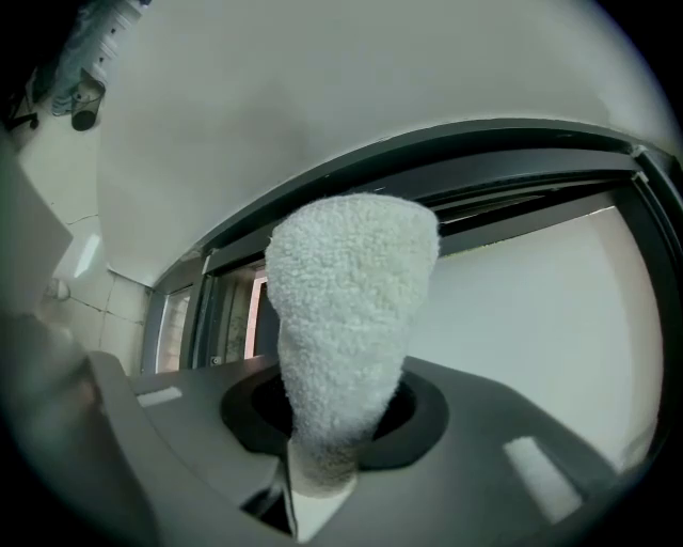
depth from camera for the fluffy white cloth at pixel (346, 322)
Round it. That's 6 cm.
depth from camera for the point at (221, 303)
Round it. That's 22 cm.
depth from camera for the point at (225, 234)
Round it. That's 21 cm.
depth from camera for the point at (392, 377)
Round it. That's 6 cm.
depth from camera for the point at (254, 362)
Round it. That's 7 cm.
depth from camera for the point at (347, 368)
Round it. That's 6 cm.
